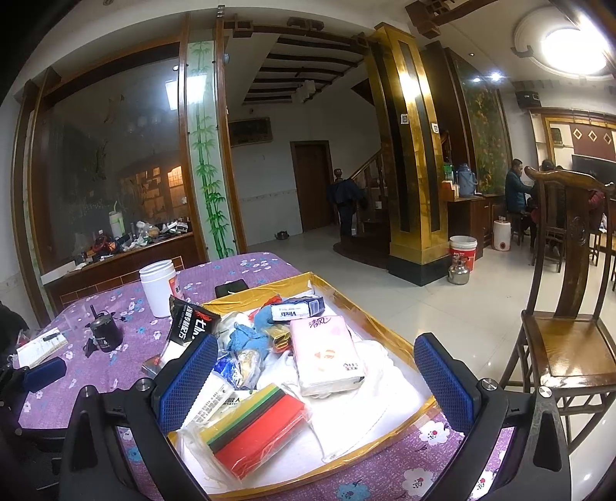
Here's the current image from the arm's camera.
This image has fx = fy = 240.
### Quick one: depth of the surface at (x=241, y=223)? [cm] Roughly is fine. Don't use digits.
one hundred thirty-six centimetres

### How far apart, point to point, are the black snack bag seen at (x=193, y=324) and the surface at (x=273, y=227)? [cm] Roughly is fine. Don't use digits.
four hundred sixty-five centimetres

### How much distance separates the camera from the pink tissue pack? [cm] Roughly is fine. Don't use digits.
twenty centimetres

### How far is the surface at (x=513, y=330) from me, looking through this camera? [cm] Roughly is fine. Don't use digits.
one hundred sixteen centimetres

